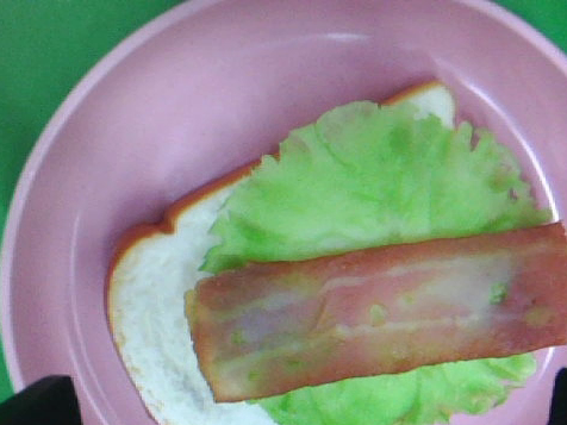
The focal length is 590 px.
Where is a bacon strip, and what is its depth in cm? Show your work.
Location: (278, 327)
Edges: (372, 248), (393, 372)
Size in pixels = √((393 - 372)² + (372 - 248)²) = 126 px
Real size ≈ 4.3 cm
Distance from the camera = focal length × real size / size in pixels = 590 × 4.3 / 126 = 20.1 cm
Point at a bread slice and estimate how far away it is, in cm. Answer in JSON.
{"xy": [159, 256], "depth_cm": 18.6}
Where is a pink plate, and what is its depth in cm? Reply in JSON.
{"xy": [199, 94], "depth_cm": 18.7}
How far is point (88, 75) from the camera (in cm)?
16.1
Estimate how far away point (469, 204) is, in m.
0.19
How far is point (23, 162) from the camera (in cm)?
19.7
